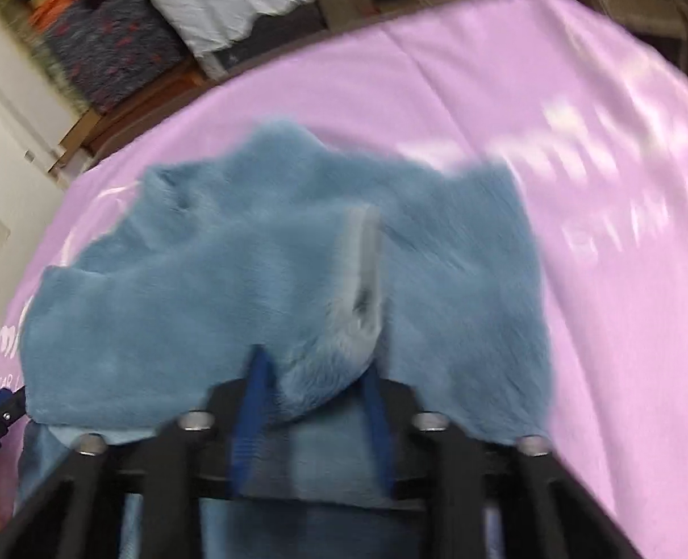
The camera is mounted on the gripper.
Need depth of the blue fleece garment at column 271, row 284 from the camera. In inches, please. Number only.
5.9
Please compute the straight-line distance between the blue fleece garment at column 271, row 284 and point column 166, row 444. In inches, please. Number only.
3.7
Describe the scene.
A fluffy blue piece of fabric lies folded on a pink-purple cloth with white lettering. A black gripper with blue-tipped fingers reaches in from the bottom of the view. Other fabrics and some brown furniture can be seen in the background.
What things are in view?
A folded blue fleecy fabric, a pink cloth with white lettering, a black and blue gripper, and some other fabrics in the background.
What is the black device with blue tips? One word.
Gripper
